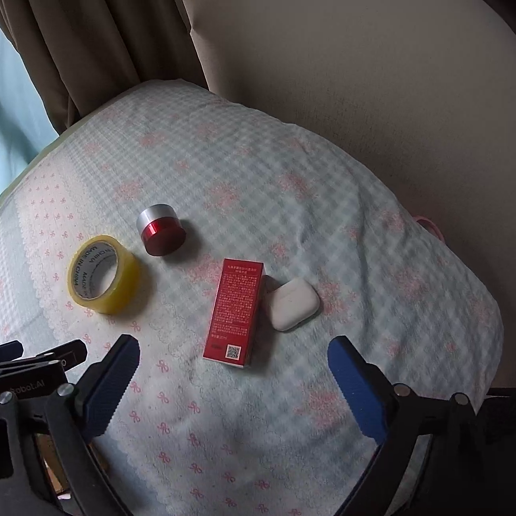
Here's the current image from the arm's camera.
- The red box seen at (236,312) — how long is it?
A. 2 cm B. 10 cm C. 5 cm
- B
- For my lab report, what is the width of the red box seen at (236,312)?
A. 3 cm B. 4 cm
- B
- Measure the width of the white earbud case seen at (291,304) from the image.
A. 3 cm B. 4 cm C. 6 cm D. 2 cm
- C
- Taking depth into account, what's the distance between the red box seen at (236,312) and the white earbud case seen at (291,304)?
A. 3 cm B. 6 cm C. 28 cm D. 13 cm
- B
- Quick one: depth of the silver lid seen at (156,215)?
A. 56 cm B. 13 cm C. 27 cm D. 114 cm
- C
